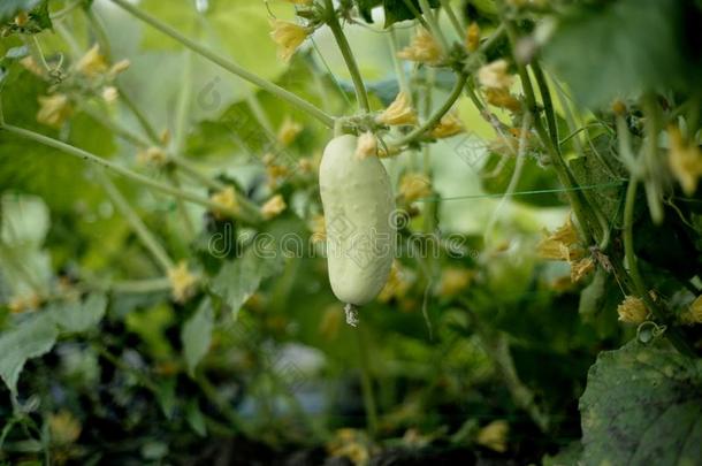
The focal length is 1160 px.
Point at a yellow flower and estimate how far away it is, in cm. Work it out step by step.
Pixel: (684, 161)
Edge pixels: (673, 127), (693, 193)
Size in pixels = √((693 - 673)² + (193 - 127)²) = 69 px
True size ≈ 3.3 cm
Depth = focal length × true size / size in pixels = 1160 × 3.3 / 69 = 55.5 cm
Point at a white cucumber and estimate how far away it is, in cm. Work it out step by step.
Pixel: (356, 220)
Edge pixels: (349, 135), (365, 303)
Size in pixels = √((365 - 349)² + (303 - 135)²) = 169 px
True size ≈ 9.7 cm
Depth = focal length × true size / size in pixels = 1160 × 9.7 / 169 = 66.6 cm
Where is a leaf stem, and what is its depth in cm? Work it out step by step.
Pixel: (636, 273)
Edge pixels: (627, 185), (687, 356)
Size in pixels = √((687 - 627)² + (356 - 185)²) = 181 px
True size ≈ 10.6 cm
Depth = focal length × true size / size in pixels = 1160 × 10.6 / 181 = 67.9 cm
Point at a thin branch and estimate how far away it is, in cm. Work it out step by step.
Pixel: (136, 222)
Edge pixels: (97, 169), (169, 269)
Size in pixels = √((169 - 97)² + (269 - 169)²) = 123 px
True size ≈ 10.4 cm
Depth = focal length × true size / size in pixels = 1160 × 10.4 / 123 = 98.1 cm
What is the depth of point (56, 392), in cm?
103.0
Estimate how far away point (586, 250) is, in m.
0.705
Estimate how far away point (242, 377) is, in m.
1.141
